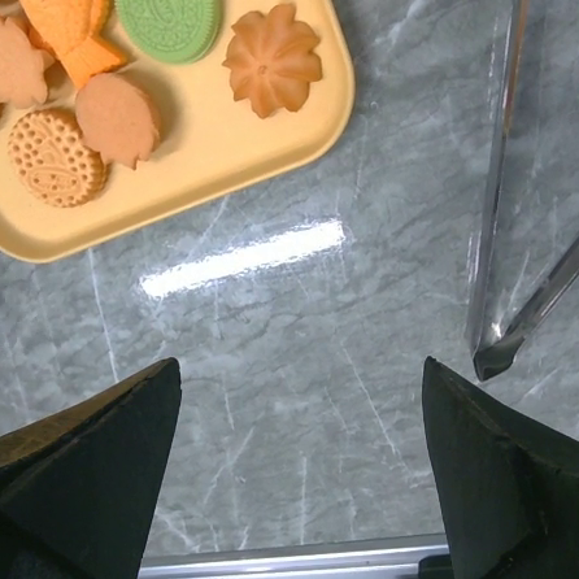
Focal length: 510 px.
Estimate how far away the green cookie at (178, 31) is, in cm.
22.4
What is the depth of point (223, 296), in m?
0.289
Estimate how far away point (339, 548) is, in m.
0.380
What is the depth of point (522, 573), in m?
0.074
